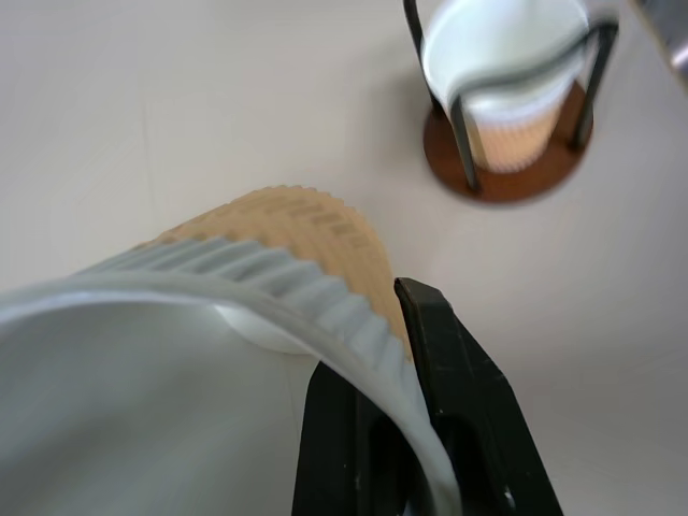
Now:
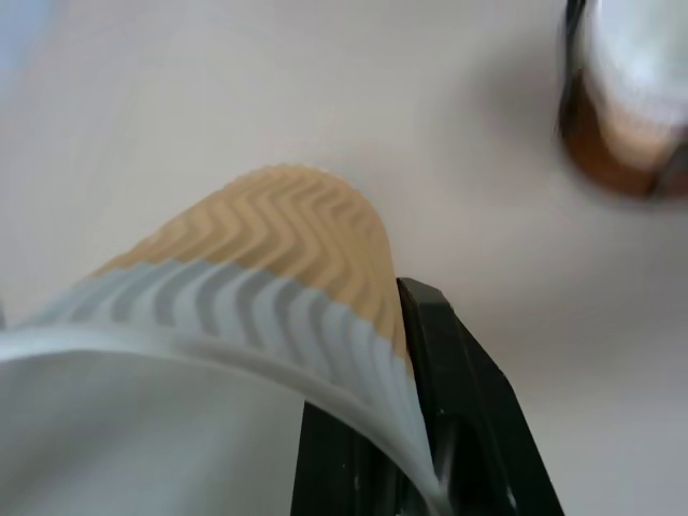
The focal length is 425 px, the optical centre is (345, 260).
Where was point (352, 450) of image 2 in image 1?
on the gripper
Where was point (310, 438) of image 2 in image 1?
on the gripper
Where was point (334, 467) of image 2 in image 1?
on the gripper
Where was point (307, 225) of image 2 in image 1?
moved
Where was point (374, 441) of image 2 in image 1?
on the gripper
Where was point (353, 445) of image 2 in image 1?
on the gripper
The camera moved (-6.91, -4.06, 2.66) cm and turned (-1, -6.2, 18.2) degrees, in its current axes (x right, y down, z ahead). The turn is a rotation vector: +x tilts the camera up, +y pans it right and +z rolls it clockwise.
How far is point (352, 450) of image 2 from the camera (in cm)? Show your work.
Same point in image 1: it moves with the camera, so can't triangulate
Estimated depth ≈ 5.8 cm
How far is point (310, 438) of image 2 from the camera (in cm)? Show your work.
Same point in image 1: it moves with the camera, so can't triangulate
Estimated depth ≈ 6.0 cm
